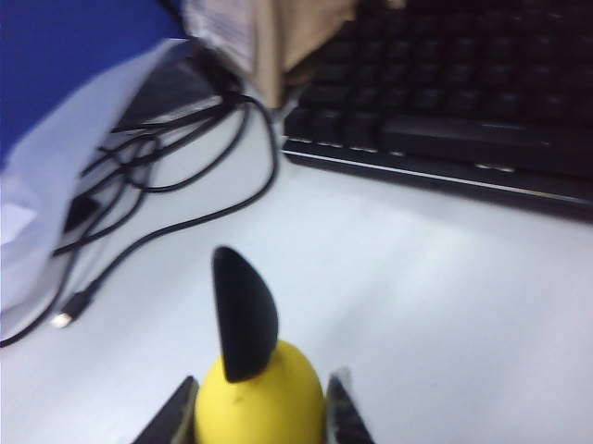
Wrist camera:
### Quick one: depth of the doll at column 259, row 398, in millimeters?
The doll at column 259, row 398 sits about 83 mm away.

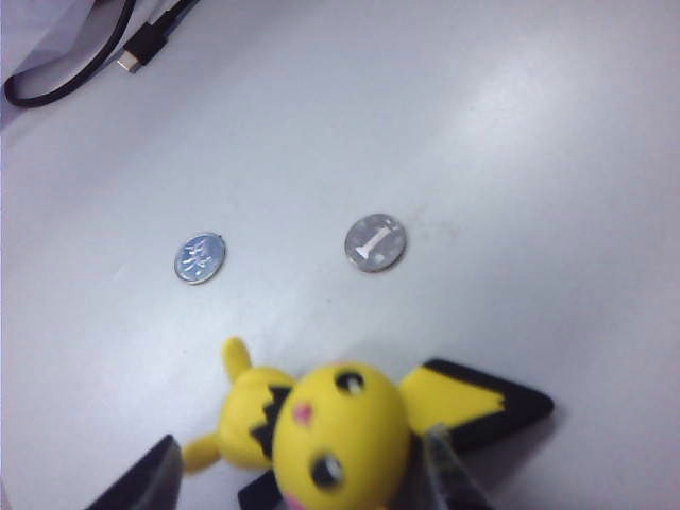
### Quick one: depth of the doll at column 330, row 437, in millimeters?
The doll at column 330, row 437 sits about 96 mm away.

